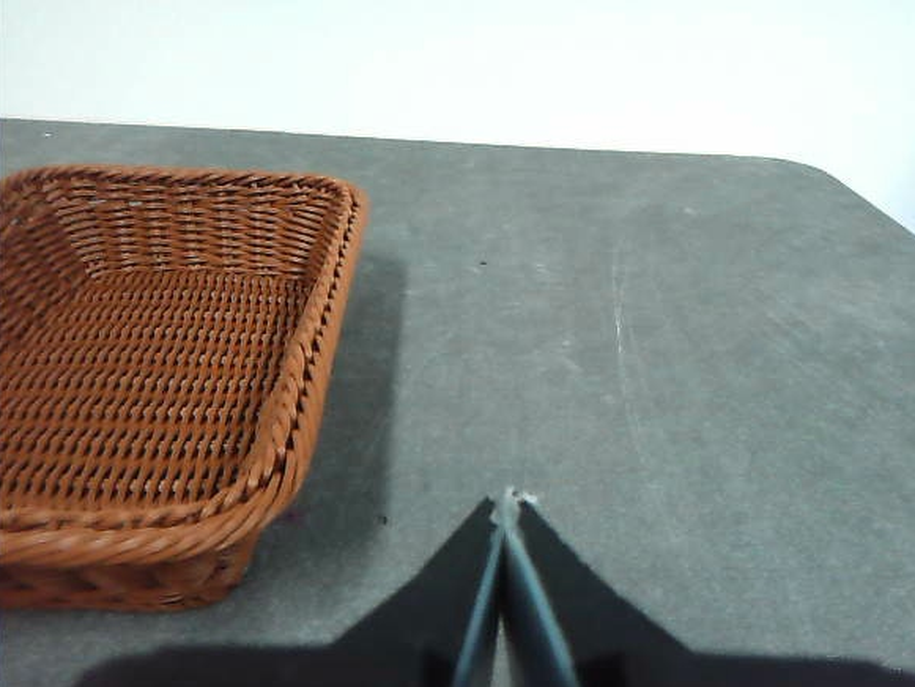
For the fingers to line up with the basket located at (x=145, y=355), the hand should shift 17.8 cm to the left.
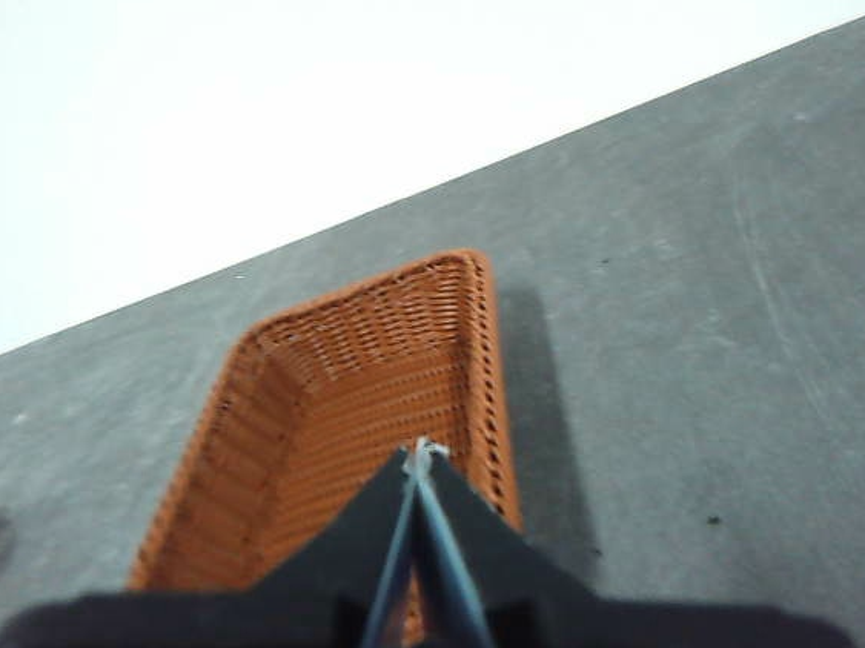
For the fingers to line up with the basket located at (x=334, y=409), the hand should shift 6.1 cm to the left.
